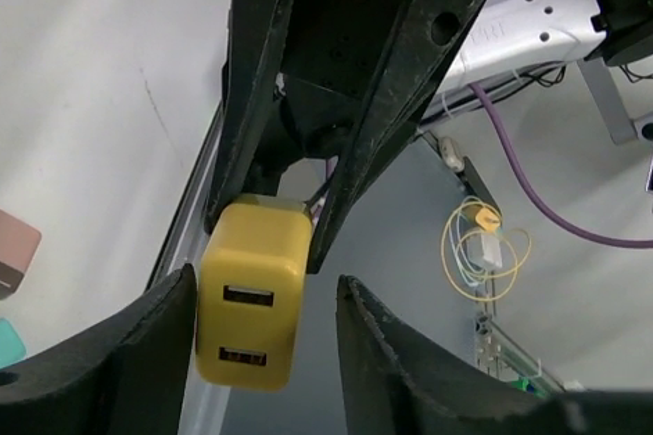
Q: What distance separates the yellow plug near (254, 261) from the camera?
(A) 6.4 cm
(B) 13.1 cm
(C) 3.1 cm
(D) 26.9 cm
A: B
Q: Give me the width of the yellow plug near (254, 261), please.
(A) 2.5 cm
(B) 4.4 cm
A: A
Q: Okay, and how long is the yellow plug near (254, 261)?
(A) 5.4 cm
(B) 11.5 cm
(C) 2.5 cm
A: A
